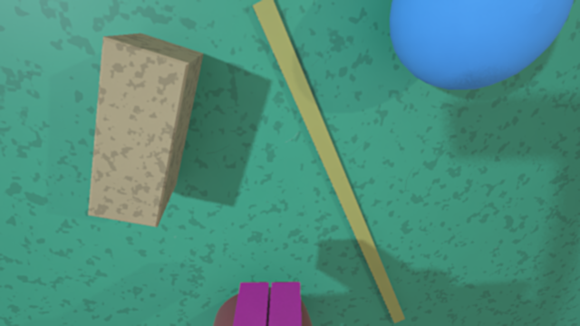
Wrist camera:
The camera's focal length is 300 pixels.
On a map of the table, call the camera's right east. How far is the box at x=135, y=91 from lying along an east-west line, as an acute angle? 71 deg
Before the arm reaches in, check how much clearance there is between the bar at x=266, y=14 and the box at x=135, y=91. 0.028 m
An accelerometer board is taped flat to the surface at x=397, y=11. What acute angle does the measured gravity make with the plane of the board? 4 deg
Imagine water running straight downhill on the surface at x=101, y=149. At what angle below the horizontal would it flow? 0 deg
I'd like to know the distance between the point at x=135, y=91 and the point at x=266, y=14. 0.063 m
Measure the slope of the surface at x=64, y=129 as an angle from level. 0 deg
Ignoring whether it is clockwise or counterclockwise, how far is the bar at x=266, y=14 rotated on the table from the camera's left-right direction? 66 deg
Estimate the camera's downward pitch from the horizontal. 64 deg
